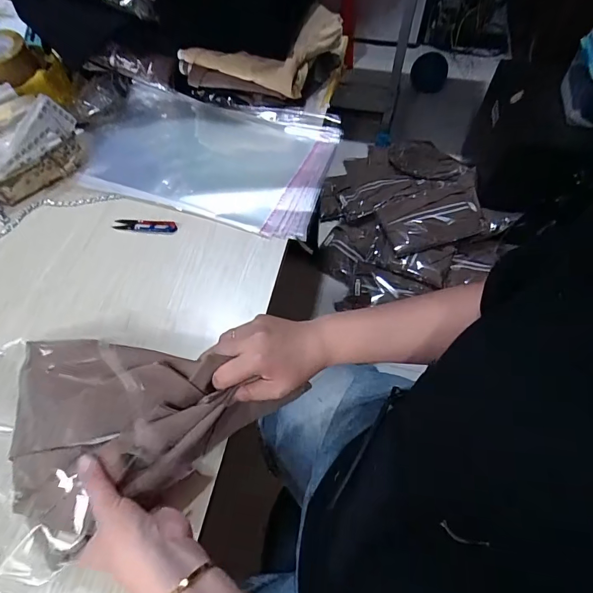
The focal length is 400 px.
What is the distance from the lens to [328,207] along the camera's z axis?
5.321 feet

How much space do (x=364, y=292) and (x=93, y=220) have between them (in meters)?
0.938

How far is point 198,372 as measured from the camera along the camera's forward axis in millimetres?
387

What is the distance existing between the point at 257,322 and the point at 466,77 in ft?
8.767

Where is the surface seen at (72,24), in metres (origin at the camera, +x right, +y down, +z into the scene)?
(-0.409, -0.497, 0.692)

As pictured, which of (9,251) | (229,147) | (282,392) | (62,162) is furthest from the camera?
(229,147)

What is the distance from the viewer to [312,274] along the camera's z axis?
147.9 centimetres

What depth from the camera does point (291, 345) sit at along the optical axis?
1.320 ft

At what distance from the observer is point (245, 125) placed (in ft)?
2.527

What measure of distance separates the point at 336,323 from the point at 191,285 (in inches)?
11.72

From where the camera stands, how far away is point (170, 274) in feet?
2.058

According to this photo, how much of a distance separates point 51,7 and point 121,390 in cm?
72.7

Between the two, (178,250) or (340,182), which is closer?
(178,250)

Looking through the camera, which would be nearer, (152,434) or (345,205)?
(152,434)

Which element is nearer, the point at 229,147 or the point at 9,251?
the point at 9,251

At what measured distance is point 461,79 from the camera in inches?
95.49

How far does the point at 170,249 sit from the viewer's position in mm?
624

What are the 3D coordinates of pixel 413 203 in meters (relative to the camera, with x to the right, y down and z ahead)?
(0.444, -0.355, 1.502)

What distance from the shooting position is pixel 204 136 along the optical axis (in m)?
0.812

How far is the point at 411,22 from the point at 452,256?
5.823 feet

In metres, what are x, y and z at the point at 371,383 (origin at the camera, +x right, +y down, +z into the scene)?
(0.103, 0.119, 0.555)

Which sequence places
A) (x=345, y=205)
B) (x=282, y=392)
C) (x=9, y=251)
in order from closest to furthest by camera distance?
(x=282, y=392) < (x=9, y=251) < (x=345, y=205)

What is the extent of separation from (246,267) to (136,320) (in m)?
0.189
